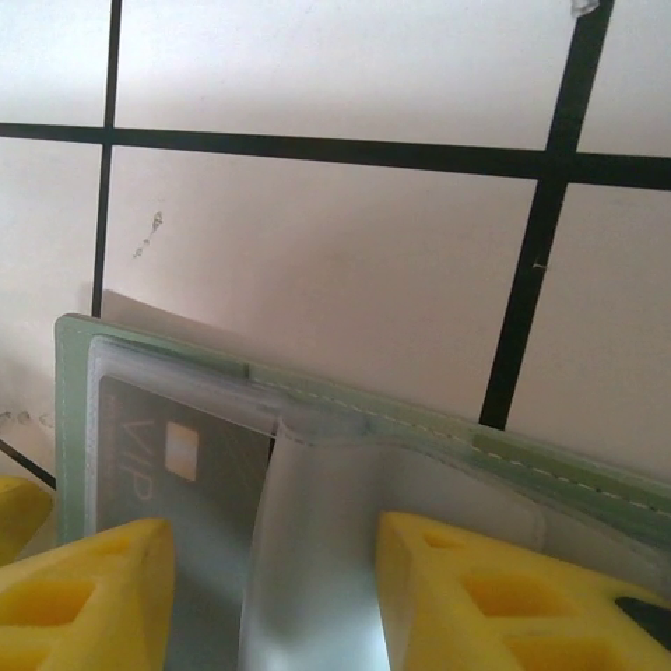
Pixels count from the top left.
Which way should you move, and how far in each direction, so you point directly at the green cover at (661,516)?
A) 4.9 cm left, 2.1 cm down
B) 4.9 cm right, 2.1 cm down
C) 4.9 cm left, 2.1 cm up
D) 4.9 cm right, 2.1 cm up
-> D
